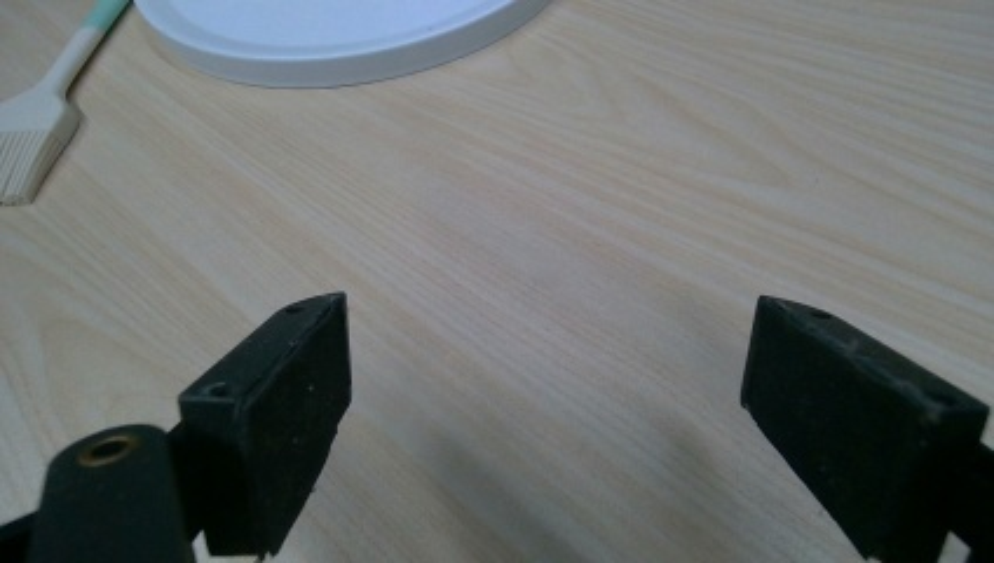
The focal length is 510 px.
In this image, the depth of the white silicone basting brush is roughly 18 centimeters.
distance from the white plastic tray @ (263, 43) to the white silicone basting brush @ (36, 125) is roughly 8 centimeters
